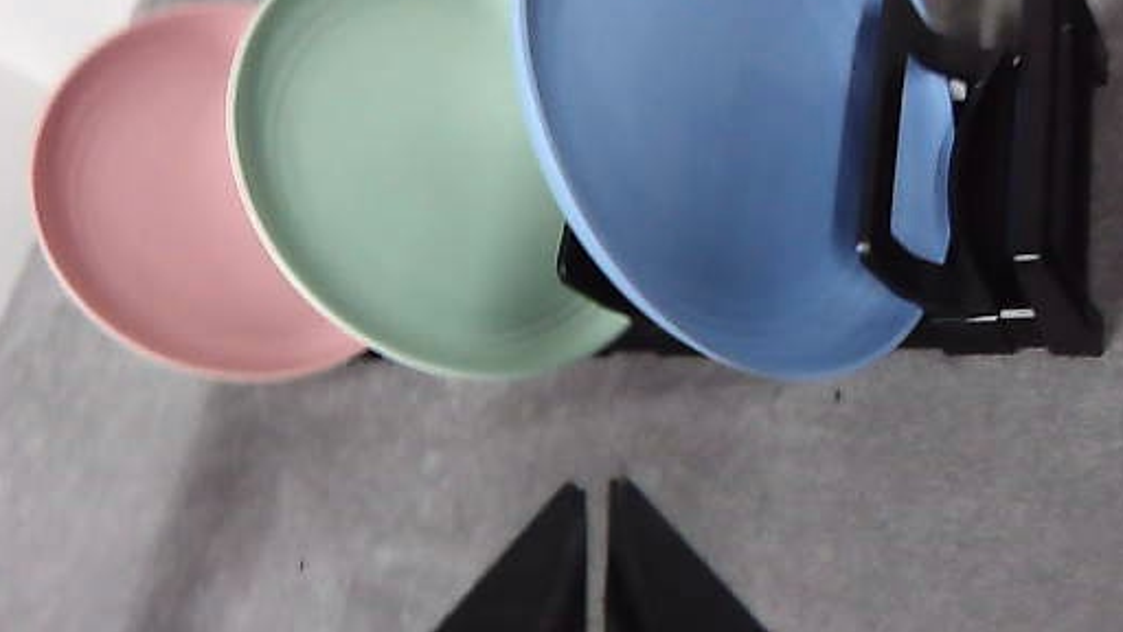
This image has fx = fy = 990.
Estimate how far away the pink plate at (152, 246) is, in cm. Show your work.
Real span ≈ 17.4 cm
Edge pixels: (117, 36), (229, 378)
Span in the image = √((229 − 117)² + (378 − 36)²) = 360 px
Distance = focal length × real span / span in the image = 990 × 17.4 / 360 = 47.9 cm
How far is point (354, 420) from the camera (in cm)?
54.3
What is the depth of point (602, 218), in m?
0.299
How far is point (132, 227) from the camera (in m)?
0.485
